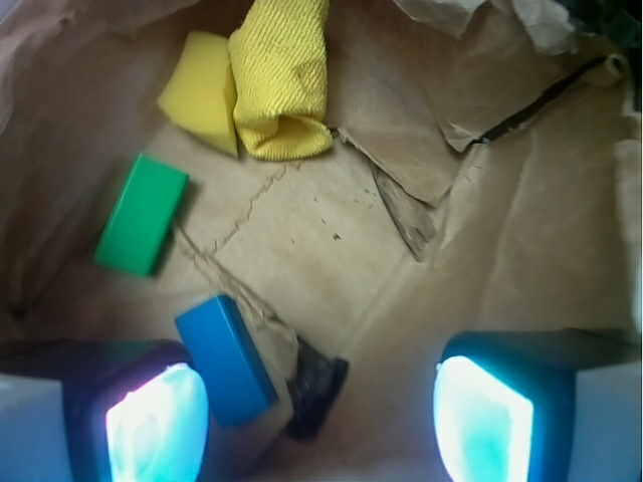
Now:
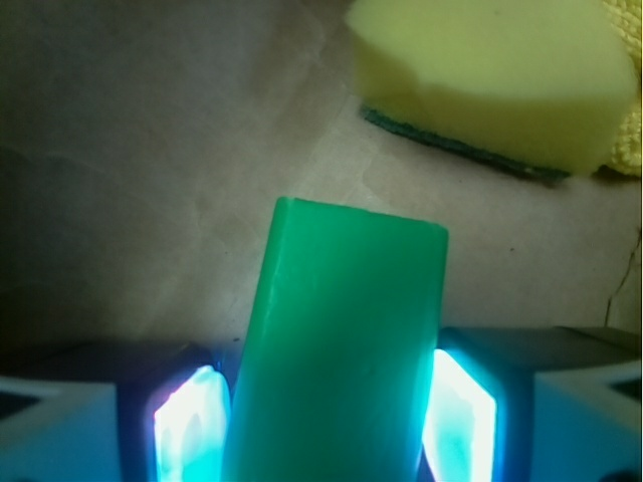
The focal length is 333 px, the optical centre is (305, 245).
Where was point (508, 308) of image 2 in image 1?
[211, 198]
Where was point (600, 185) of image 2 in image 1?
[254, 161]
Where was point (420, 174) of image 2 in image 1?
[192, 149]
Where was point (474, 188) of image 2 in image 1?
[210, 157]
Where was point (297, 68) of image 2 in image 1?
[152, 105]
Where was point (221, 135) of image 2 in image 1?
[121, 126]
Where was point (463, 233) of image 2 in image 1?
[202, 172]
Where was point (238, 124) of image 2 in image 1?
[128, 123]
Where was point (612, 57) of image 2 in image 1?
[223, 123]
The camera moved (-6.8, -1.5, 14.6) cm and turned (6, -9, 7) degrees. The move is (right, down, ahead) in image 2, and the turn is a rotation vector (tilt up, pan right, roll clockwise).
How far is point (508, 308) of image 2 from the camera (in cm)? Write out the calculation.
In image 1: (211, 198)
Lens distortion: too large to triangulate
Estimated depth ~ 6.5 cm
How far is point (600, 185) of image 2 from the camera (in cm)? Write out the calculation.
In image 1: (254, 161)
Lens distortion: too large to triangulate
Estimated depth ~ 6.7 cm
